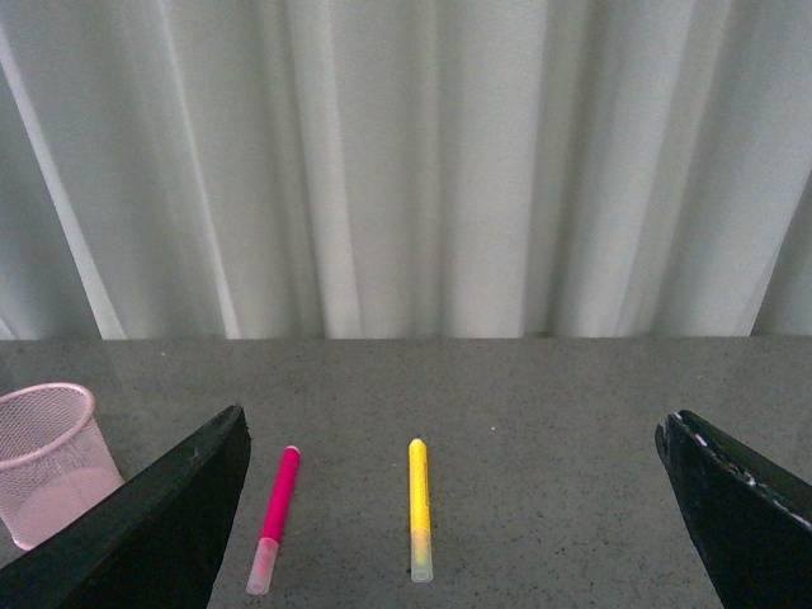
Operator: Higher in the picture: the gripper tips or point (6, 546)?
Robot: the gripper tips
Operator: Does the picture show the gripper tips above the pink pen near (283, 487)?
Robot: yes
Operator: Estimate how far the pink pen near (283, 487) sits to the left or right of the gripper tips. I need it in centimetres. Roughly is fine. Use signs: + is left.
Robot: 11
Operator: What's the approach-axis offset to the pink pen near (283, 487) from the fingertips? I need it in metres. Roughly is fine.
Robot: 0.22
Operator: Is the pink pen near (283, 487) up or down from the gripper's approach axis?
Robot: down
